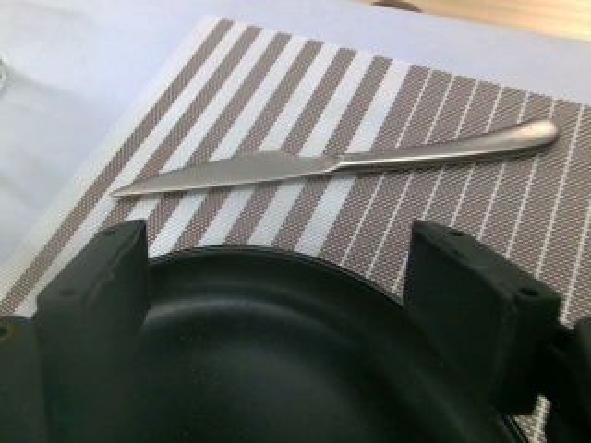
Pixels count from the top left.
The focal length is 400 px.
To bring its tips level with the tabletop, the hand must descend 8 centimeters.
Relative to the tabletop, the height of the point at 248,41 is 0 centimeters.
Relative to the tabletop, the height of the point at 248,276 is 2 centimeters.
